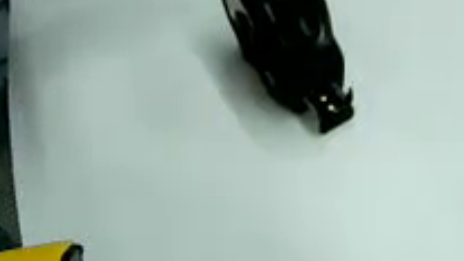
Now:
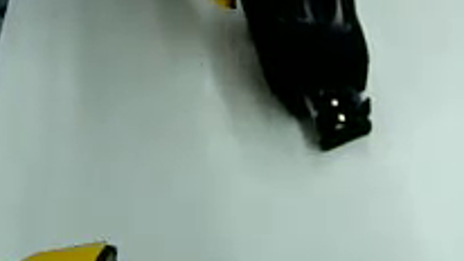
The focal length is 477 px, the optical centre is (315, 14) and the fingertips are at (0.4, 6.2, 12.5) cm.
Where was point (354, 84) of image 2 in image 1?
[336, 81]
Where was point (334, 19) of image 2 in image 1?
[319, 37]
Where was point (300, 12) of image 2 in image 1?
[299, 31]
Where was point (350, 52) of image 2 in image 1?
[333, 57]
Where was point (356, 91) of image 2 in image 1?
[338, 86]
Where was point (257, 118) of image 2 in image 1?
[263, 117]
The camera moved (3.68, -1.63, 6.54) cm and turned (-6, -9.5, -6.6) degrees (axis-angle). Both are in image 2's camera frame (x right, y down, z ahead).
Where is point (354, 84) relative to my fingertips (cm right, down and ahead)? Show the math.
Same point in image 1: (336, 81)
Lens distortion: small
With the camera's turn undone = (336, 81) rotated by (6, 9.5, 6.6) degrees = (411, 38)
Parallax in x = 411 - 354 = 57 px
Pixels from centre = 411 - 315 = 96 px
Depth = (focal length × move right - pixels from centre × move ahead) / parallax = (477 × 3.68 - 96 × 6.54) / 57 = (1755.36 - 627.84) / 57 = 1127.52 / 57 = 19.8 cm
Right of the camera = (x - centre x) × depth / focal length = (354 - 315) × 19.8 / 477 = 1.6 cm
Down from the camera = (y - centre y) × depth / focal length = (84 - 14) × 19.8 / 477 = 2.9 cm
Offset = (right, down, depth) - fingertips = (1.6, 2.9, 19.8) - (0.4, 6.2, 12.5) = (1.2, -3.3, 7.3) cm
Between the fingers? no
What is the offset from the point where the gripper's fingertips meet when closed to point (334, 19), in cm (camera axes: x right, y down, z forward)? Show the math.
Same point in image 1: (319, 37)
Lens distortion: small
With the camera's turn undone = (319, 37) rotated by (6, 9.5, 6.6) degrees = (399, -8)
Parallax in x = 399 - 334 = 65 px
Pixels from centre = 399 - 315 = 84 px
Depth = (focal length × move right - pixels from centre × move ahead) / parallax = (477 × 3.68 - 84 × 6.54) / 65 = (1755.36 - 549.36) / 65 = 1206 / 65 = 18.6 cm
Right of the camera = (x - centre x) × depth / focal length = (334 - 315) × 18.6 / 477 = 0.7 cm
Down from the camera = (y - centre y) × depth / focal length = (19 - 14) × 18.6 / 477 = 0.2 cm
Offset = (right, down, depth) - fingertips = (0.7, 0.2, 18.6) - (0.4, 6.2, 12.5) = (0.3, -6.0, 6.1) cm
Between the fingers? no
